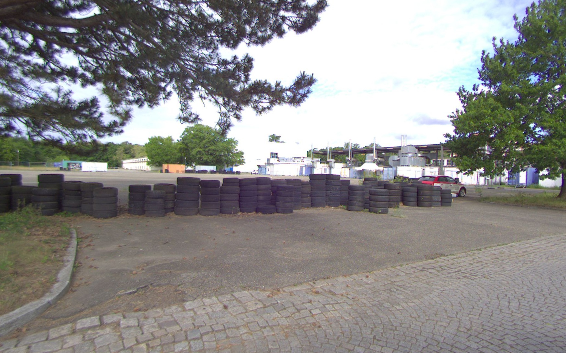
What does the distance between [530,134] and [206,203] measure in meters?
18.0

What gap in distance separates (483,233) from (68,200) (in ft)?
37.4

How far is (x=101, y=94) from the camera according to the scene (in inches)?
227

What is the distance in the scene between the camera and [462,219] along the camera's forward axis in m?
10.3

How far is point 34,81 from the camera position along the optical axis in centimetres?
623

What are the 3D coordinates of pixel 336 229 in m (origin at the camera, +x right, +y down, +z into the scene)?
(1.32, 1.26, 7.94)

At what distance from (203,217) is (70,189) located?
4007 millimetres

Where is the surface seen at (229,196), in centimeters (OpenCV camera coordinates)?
(-179, 64, 1058)

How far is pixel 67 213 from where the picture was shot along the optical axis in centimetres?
892

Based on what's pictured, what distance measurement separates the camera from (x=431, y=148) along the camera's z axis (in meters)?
65.2

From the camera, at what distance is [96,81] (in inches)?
230

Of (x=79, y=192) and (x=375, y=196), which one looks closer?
(x=79, y=192)

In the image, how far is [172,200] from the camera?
10.1m

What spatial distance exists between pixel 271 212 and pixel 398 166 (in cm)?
5795

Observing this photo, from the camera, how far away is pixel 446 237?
7415 millimetres

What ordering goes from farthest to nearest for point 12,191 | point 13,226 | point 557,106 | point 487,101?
1. point 557,106
2. point 487,101
3. point 12,191
4. point 13,226

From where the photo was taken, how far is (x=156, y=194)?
30.6 feet

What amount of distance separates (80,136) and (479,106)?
59.1ft

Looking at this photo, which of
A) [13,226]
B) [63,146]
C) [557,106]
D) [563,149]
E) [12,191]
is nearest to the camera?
[13,226]

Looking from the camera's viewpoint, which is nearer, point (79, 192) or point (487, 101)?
point (79, 192)

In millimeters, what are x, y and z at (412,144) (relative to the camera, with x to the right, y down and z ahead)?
(25445, -6010, 62861)

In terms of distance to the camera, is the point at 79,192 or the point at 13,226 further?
the point at 79,192

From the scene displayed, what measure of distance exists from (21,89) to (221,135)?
153 inches
